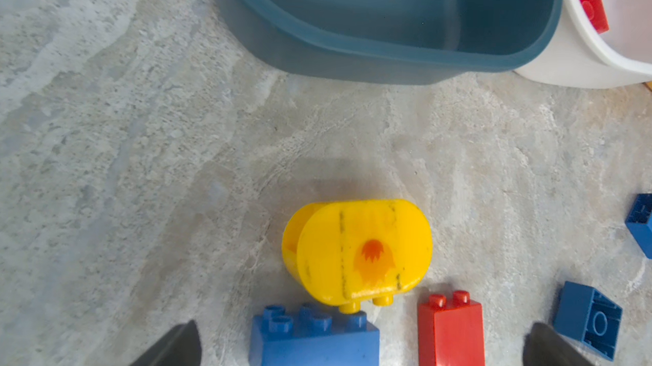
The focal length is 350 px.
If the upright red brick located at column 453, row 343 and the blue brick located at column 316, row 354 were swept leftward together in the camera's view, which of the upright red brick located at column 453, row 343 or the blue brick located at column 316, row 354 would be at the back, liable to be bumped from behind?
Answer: The upright red brick
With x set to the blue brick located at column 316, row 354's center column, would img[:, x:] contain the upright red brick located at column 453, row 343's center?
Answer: Yes
